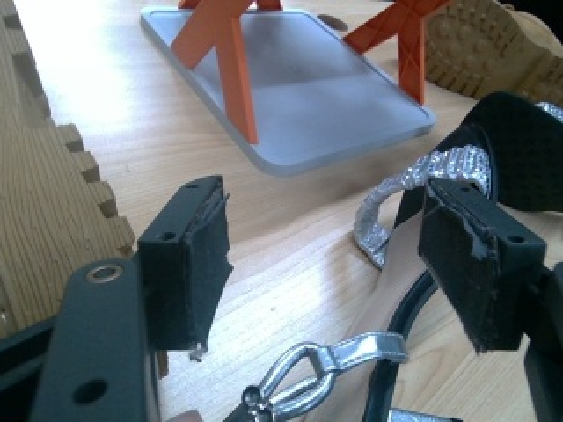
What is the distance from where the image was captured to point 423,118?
1.365 ft

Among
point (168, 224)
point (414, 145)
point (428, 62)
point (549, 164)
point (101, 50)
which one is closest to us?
point (168, 224)

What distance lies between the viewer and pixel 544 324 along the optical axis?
0.231 ft

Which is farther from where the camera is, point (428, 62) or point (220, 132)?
point (428, 62)

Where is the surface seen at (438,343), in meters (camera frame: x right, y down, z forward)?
(0.101, 0.085, 0.239)

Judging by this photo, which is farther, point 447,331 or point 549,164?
point 549,164

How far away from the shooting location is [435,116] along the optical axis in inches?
16.66

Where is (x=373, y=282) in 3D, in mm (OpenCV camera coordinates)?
(63, 49, 258)

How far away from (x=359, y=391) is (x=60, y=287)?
125 millimetres

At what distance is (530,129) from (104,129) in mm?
336

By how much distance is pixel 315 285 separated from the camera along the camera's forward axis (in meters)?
0.244

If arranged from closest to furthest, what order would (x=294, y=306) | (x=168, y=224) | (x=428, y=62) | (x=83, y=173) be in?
(x=168, y=224)
(x=83, y=173)
(x=294, y=306)
(x=428, y=62)

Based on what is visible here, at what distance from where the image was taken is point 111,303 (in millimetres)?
66

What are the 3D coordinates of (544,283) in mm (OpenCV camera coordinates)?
(53, 15, 74)

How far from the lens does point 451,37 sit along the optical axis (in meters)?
0.465

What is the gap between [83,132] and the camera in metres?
0.277

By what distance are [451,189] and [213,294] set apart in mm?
71

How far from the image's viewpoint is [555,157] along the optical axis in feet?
1.012

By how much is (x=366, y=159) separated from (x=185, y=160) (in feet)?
0.538

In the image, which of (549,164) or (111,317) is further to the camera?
(549,164)

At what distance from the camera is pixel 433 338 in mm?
240

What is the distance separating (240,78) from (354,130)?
127 millimetres

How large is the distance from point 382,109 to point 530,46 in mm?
235
